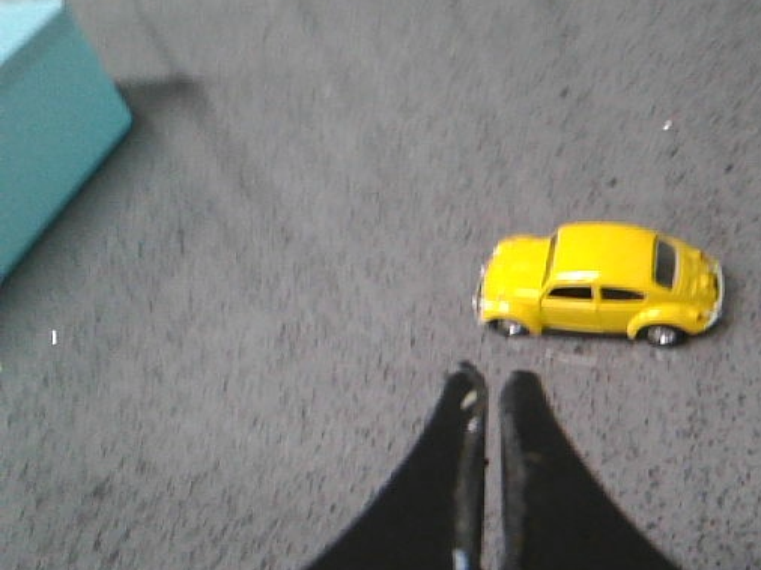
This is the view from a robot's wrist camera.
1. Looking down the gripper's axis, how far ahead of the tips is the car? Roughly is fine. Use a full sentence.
The along-axis distance from the fingertips to the car works out to 19cm.
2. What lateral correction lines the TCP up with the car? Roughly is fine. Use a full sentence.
With respect to the gripper tips, the lateral displacement of the car is 5cm to the right.
